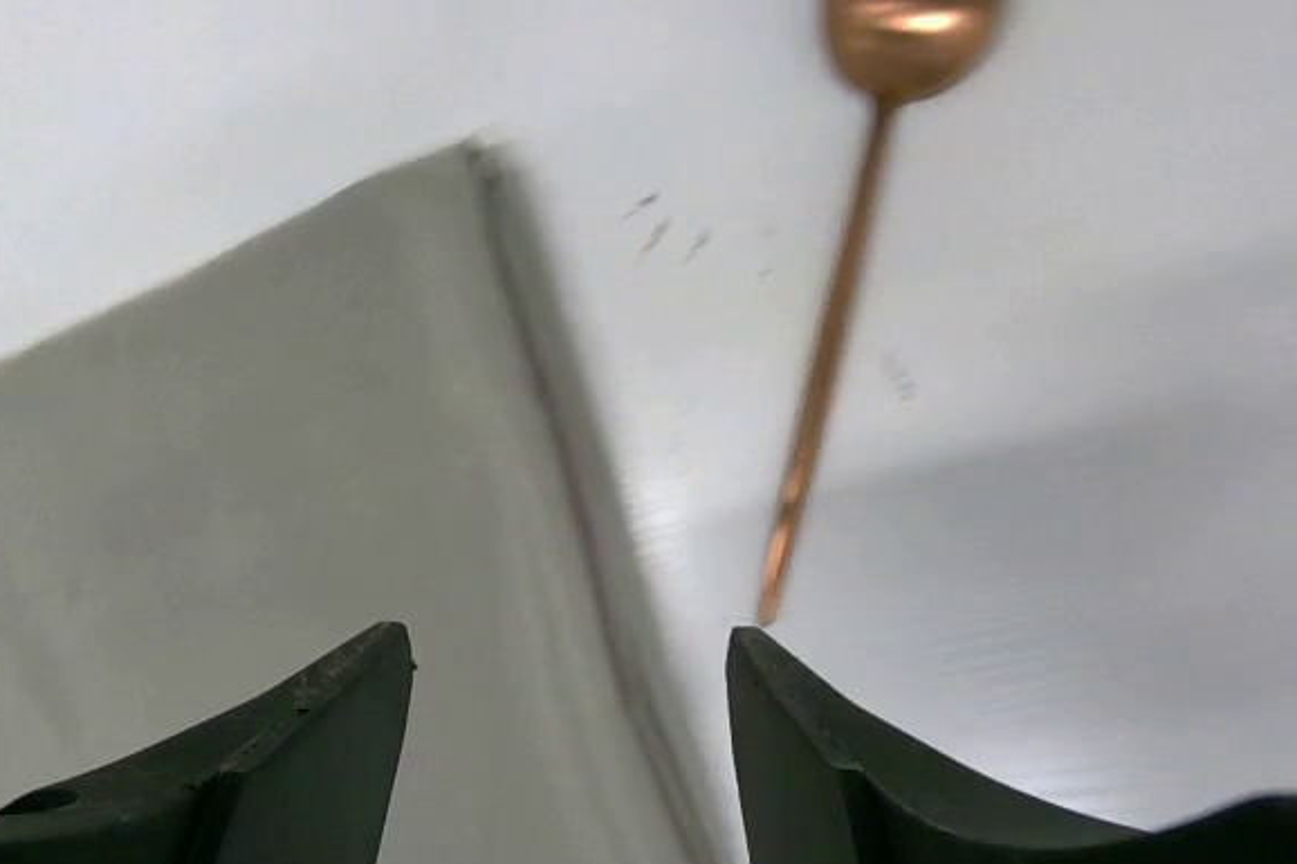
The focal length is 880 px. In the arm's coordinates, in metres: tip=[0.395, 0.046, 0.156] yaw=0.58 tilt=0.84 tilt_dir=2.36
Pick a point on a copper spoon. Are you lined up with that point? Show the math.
Copper spoon: pixel (838, 337)
Where the gripper would land if it went straight down: (683, 567)
Gap right in the picture ≈ 0.047 m
Gap up in the picture ≈ 0.072 m
Picture right, in the arm's axes = (cos(yaw), sin(yaw)) = (cos(0.58), sin(0.58)) = (0.836, 0.548)
Picture up, in the arm's axes = (-sin(yaw), cos(yaw)) = (-0.548, 0.836)
Move = gap right × picture right + gap up × picture up = 0.047 × (0.836, 0.548) + 0.072 × (-0.548, 0.836) = (0.000, 0.086) m
Target = tip + move = (0.395, 0.046) + (0.000, 0.086) = (0.395, 0.132) m
Distance to move = √(0.000² + 0.086²) = 0.086 m
Lined up (within 0.02 m)? 0.086 ≥ 0.02, so no
